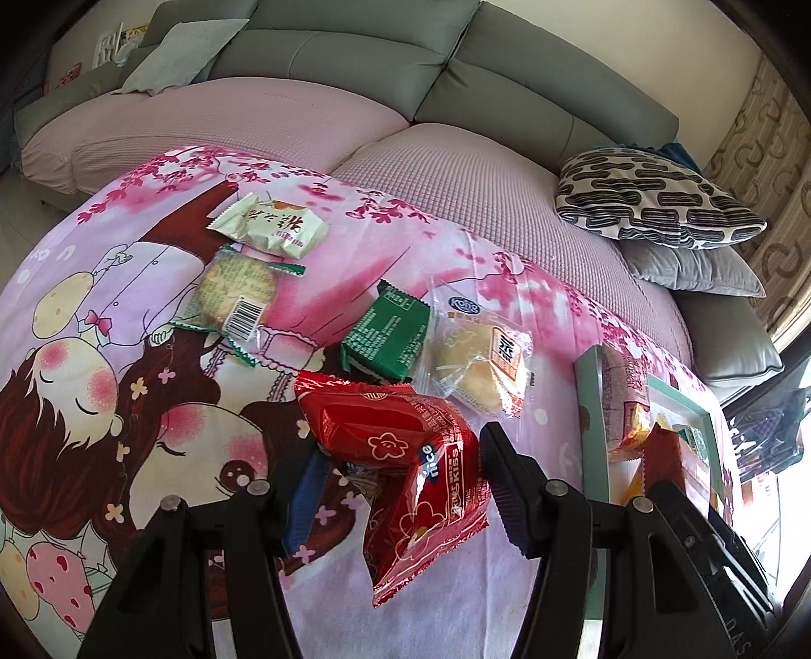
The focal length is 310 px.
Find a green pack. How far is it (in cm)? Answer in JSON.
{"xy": [384, 341], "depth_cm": 17.9}
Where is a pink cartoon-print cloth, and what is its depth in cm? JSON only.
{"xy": [466, 607], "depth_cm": 12.7}
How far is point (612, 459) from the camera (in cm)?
20.1
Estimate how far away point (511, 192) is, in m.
0.429
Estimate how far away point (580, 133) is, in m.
0.615
